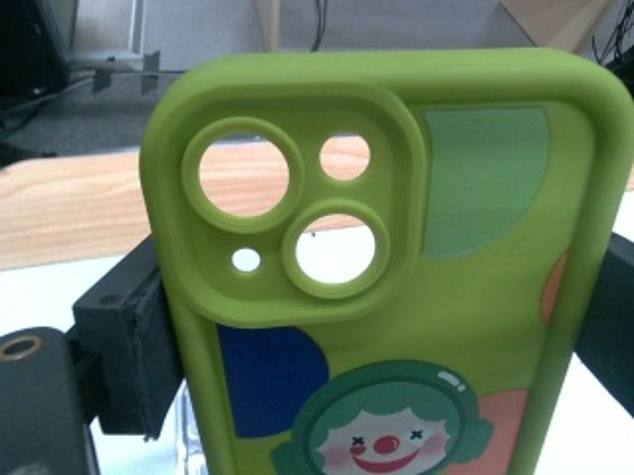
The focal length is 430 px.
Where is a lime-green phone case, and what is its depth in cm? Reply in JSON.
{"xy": [294, 365], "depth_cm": 8.1}
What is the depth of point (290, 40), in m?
1.430
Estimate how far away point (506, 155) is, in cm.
6.8
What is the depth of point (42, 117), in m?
1.141
